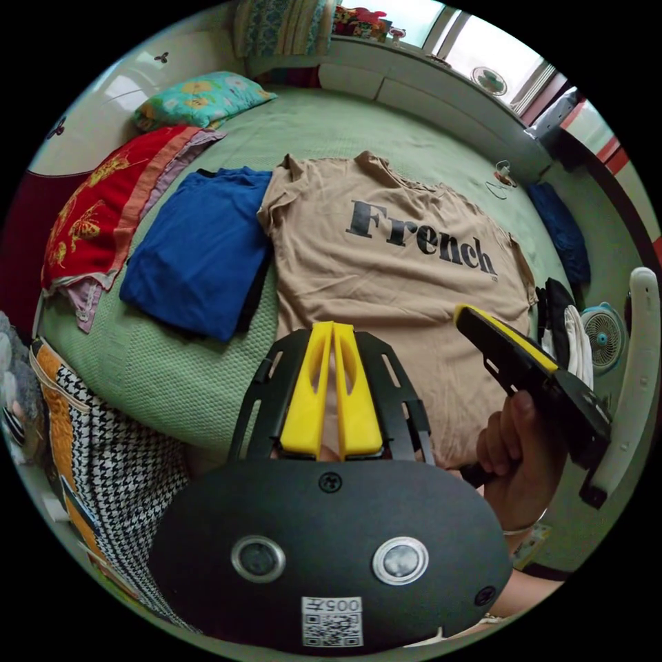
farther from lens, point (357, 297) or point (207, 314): point (357, 297)
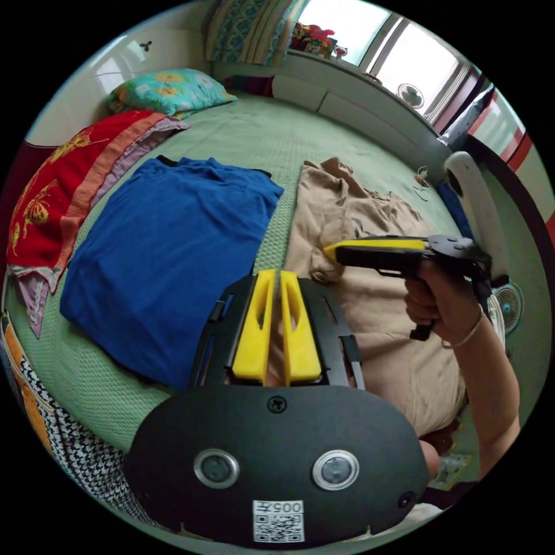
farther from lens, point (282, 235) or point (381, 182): point (381, 182)
